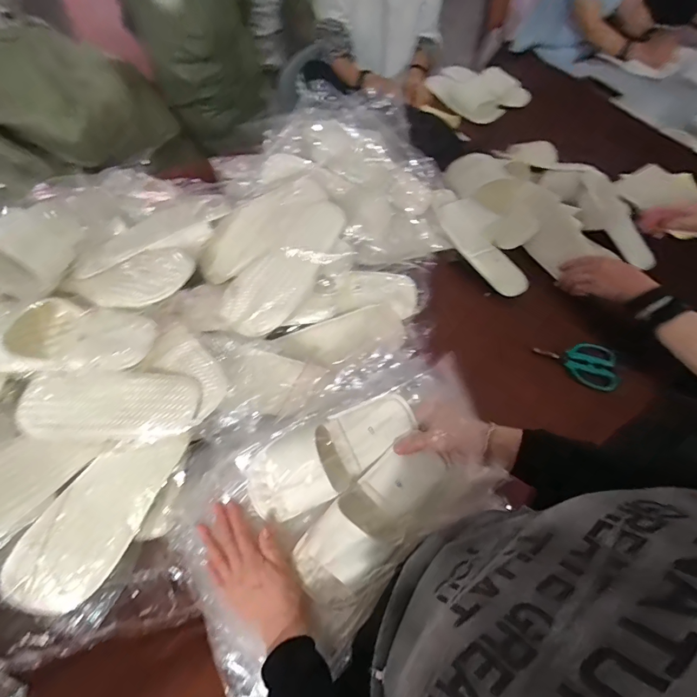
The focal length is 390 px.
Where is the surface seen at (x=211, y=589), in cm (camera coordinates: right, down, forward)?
(-16.6, 29.2, 47.1)

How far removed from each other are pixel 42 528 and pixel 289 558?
0.955 feet

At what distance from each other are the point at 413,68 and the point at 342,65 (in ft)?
0.765

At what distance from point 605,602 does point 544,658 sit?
0.044m

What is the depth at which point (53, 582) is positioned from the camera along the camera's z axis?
44.9 cm

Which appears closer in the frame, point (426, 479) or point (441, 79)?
point (426, 479)

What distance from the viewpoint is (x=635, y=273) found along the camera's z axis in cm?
69.9

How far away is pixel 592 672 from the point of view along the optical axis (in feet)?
0.580

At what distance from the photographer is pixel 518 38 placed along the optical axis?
187.8 cm

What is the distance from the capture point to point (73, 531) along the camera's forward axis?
465 millimetres

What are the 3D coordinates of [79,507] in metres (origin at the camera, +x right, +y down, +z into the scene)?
(-0.326, 0.192, 0.470)

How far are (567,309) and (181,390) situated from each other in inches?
26.26

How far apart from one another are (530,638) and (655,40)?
7.153 feet

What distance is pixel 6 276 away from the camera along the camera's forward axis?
1.627 feet

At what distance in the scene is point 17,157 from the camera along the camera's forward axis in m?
1.354

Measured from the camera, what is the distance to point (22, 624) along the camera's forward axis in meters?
0.434

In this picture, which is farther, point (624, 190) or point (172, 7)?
point (172, 7)

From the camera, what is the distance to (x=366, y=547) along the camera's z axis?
0.427 m

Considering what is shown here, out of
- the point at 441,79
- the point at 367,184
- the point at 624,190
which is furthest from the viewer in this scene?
the point at 441,79

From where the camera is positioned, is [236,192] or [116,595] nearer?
[116,595]

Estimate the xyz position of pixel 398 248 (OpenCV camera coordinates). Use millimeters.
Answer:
(93, -188, 729)

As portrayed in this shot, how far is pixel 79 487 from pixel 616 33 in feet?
6.832

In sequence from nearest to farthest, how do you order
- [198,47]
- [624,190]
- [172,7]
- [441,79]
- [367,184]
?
[367,184]
[624,190]
[441,79]
[172,7]
[198,47]
